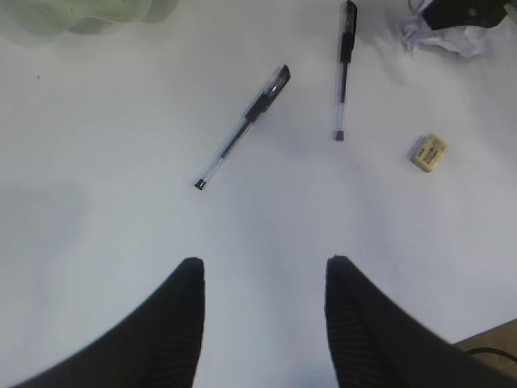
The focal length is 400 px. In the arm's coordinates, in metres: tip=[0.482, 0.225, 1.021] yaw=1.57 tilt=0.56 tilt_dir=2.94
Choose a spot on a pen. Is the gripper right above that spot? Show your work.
Pen: at (273, 89)
Where the gripper would land: (227, 262)
Error right in the picture: about 0.040 m
Error up in the picture: about 0.167 m
Picture right, in the arm's axes = (cos(yaw), sin(yaw)) = (cos(1.57), sin(1.57)) = (0.001, 1.000)
Picture up, in the arm's axes = (-sin(yaw), cos(yaw)) = (-1.000, 0.001)
Move = error right * picture right + error up * picture up = 0.040 * (0.001, 1.000) + 0.167 * (-1.000, 0.001) = (-0.167, 0.040) m
Goal = tip + move = (0.482, 0.225) + (-0.167, 0.040) = (0.315, 0.265) m
Distance to move = sqrt((-0.167)^2 + 0.040^2) = 0.172 m
Lined up (within 0.02 m)? 0.172 >= 0.02, so no
